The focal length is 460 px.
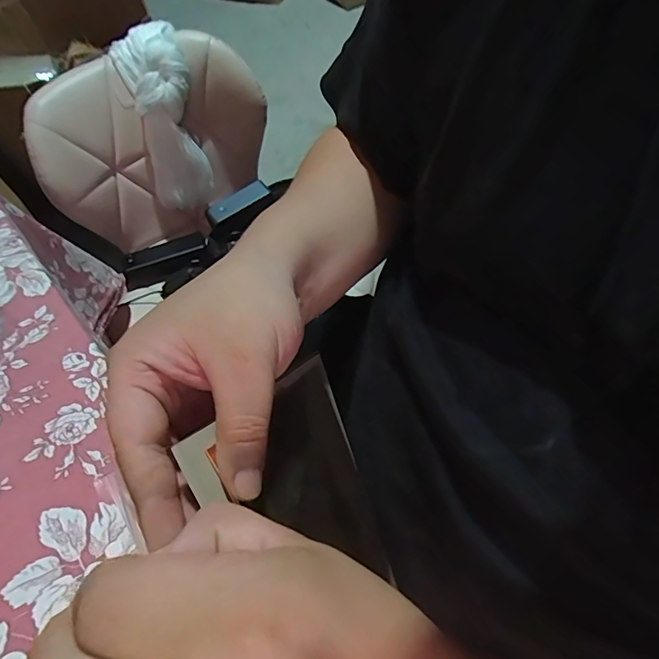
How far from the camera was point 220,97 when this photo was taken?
31.69 inches

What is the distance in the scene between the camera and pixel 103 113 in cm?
73.6

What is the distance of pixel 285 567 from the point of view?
143mm

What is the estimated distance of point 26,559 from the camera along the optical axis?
296mm

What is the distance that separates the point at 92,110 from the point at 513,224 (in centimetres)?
74.2

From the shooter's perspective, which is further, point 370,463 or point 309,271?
point 370,463

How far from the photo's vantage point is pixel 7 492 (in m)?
0.319

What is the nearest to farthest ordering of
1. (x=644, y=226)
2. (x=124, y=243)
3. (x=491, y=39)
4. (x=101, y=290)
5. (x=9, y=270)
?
1. (x=644, y=226)
2. (x=491, y=39)
3. (x=9, y=270)
4. (x=101, y=290)
5. (x=124, y=243)

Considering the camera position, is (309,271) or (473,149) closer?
(473,149)

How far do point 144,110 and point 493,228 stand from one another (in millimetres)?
711

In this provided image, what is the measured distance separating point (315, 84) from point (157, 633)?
195.1 cm

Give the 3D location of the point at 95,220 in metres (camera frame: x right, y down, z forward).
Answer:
(-0.412, -0.192, 0.797)

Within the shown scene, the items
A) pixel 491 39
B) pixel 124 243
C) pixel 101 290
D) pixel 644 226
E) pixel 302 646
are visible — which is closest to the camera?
pixel 302 646

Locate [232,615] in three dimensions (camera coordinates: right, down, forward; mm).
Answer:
(-26, 75, 124)

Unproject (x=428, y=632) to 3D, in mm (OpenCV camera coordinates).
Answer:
(33, 101, 161)

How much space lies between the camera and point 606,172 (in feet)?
0.632

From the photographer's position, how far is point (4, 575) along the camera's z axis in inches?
11.49

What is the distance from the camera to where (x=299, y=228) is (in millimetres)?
284

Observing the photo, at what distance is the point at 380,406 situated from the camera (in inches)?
13.21

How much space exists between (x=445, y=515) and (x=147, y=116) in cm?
76.0

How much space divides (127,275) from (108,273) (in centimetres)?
12.9

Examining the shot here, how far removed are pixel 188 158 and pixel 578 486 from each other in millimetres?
783

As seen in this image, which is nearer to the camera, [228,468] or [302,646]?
[302,646]
